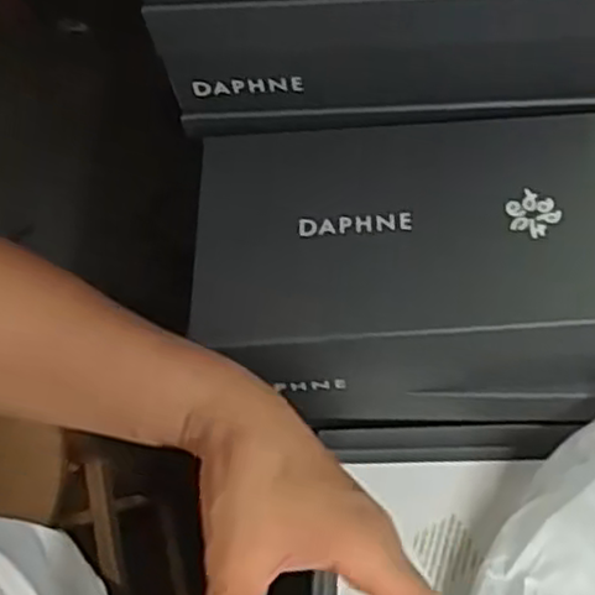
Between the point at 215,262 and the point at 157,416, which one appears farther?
the point at 215,262

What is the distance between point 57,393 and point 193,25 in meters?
0.240

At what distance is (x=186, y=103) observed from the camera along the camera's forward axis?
0.574 metres

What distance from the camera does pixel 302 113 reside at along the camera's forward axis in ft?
1.888

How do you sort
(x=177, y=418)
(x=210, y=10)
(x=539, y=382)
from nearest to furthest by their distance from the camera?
1. (x=177, y=418)
2. (x=210, y=10)
3. (x=539, y=382)

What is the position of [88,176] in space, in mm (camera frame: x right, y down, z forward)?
(-435, -261, 1812)

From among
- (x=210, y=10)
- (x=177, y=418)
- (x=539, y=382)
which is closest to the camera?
(x=177, y=418)

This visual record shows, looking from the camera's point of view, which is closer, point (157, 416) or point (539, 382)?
point (157, 416)

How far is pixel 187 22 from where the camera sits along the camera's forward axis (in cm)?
50.7

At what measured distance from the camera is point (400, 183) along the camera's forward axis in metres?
0.532

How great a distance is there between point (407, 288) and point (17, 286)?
220 millimetres

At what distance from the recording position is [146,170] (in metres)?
1.846

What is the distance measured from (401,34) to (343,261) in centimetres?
14.6

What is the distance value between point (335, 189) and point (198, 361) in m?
0.189

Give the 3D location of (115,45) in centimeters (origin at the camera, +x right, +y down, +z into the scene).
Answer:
(-38.5, -54.5, 181.5)

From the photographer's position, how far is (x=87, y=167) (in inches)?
71.24

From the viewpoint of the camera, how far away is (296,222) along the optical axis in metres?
0.531

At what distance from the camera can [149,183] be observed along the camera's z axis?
1.856m

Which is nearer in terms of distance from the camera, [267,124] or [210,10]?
[210,10]

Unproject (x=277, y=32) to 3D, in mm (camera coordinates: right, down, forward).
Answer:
(-11, -164, 510)

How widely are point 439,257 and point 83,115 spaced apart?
1.452 meters

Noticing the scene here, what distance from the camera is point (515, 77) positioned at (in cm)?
53.7

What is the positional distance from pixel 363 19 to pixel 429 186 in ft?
0.370
